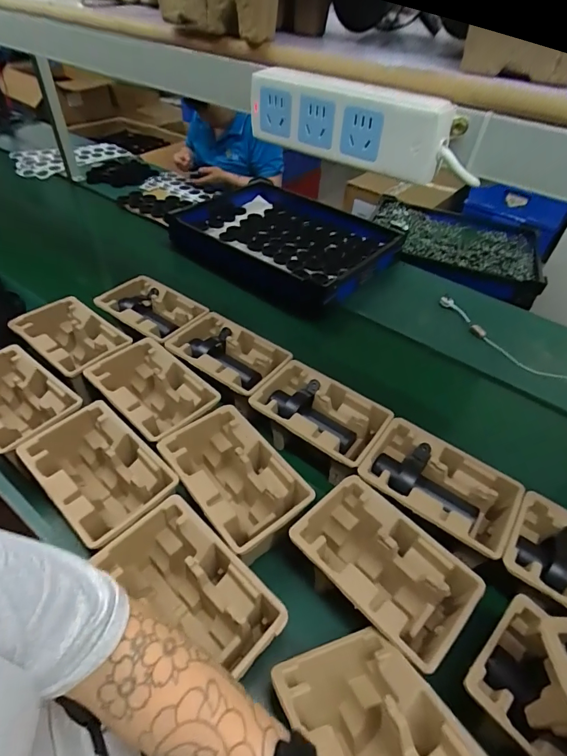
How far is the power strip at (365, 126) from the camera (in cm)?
32.4
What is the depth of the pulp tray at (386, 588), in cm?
57.8
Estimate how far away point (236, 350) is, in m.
0.816
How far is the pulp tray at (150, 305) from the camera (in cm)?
94.0
